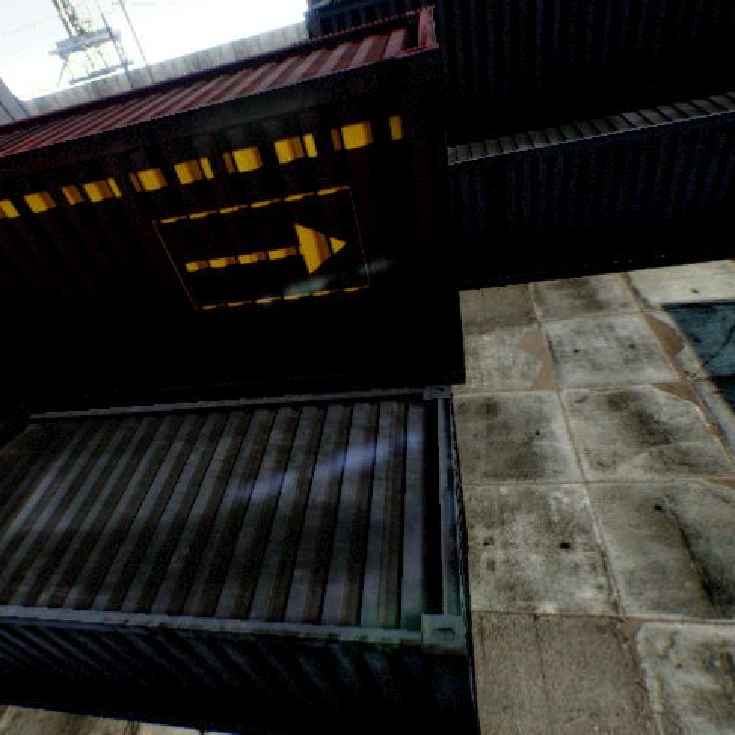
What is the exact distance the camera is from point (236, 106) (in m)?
3.51

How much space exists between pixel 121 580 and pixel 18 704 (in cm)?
424

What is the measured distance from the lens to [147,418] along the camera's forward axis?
5.78 metres

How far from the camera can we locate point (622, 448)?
304 inches

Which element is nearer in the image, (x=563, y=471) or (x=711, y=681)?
(x=711, y=681)

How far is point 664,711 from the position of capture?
5296mm

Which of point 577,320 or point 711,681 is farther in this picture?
point 577,320

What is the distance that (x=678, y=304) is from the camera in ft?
32.8

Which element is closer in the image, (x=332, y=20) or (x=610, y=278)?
(x=332, y=20)

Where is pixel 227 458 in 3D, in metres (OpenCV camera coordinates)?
(-1.52, 0.97, 5.08)

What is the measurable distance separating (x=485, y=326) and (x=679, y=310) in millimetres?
3591

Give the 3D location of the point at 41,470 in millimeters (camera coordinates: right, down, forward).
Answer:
(-3882, 1220, 5441)

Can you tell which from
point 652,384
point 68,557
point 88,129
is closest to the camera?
point 68,557

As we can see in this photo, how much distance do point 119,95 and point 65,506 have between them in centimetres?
494

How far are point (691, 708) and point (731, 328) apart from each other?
6.59m

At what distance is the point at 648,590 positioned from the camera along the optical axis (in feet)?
20.3

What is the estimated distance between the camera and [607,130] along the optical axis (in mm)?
9862

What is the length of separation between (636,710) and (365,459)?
3917 mm

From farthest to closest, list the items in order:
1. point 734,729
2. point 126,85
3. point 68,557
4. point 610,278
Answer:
point 126,85 > point 610,278 > point 734,729 > point 68,557

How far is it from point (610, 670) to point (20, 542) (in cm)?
648

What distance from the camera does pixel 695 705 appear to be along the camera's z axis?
5300 mm

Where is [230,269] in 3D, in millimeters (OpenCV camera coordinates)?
(-1324, -933, 4490)

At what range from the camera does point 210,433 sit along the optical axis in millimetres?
5378
